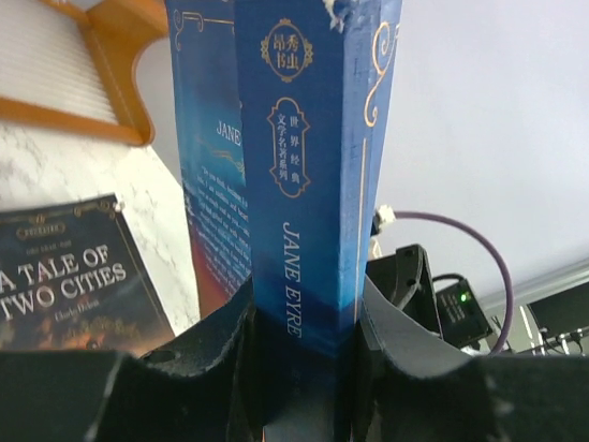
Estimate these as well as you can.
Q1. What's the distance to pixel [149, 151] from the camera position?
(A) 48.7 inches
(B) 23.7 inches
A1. B

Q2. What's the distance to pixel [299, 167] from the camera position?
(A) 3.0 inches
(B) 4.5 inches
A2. A

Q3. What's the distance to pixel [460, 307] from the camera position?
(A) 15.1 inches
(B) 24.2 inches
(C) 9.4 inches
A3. A

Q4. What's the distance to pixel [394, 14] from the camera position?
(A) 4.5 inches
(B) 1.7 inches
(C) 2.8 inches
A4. C

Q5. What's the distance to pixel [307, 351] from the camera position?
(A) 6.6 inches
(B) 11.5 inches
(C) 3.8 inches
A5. C

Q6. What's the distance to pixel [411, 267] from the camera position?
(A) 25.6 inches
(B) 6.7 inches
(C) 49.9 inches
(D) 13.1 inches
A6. D

